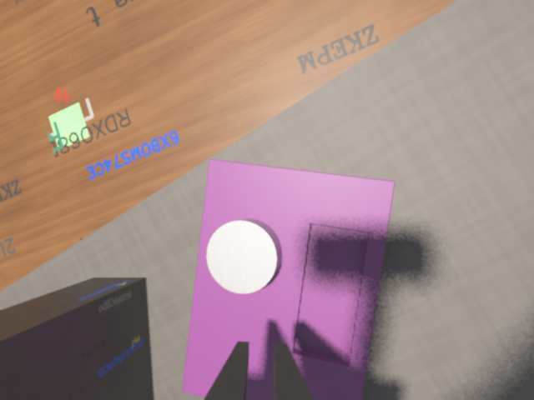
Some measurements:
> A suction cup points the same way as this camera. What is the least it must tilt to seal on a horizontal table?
around 13 deg
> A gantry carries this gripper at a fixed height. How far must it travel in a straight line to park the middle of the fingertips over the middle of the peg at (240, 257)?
around 4.0 cm
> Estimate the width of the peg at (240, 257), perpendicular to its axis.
around 4.1 cm
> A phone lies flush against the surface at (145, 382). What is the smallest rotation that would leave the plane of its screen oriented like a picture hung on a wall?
around 0 deg
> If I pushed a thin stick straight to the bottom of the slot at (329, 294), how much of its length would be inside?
around 0.6 cm
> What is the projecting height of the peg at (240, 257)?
around 1.6 cm
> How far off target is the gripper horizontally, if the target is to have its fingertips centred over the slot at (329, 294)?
around 3.0 cm
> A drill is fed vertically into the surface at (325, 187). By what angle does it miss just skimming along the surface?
around 90 deg
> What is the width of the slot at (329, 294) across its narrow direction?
around 3.3 cm
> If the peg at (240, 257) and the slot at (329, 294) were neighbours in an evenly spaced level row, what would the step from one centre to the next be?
around 5.3 cm
